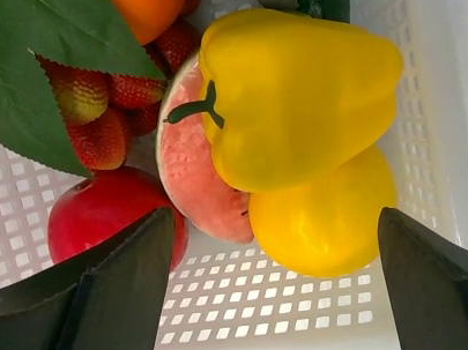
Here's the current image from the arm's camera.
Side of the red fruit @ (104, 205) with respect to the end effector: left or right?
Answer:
Left.
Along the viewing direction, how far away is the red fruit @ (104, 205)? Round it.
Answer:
Approximately 25 cm.
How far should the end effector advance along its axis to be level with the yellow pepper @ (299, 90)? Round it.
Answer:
Approximately 3 cm.
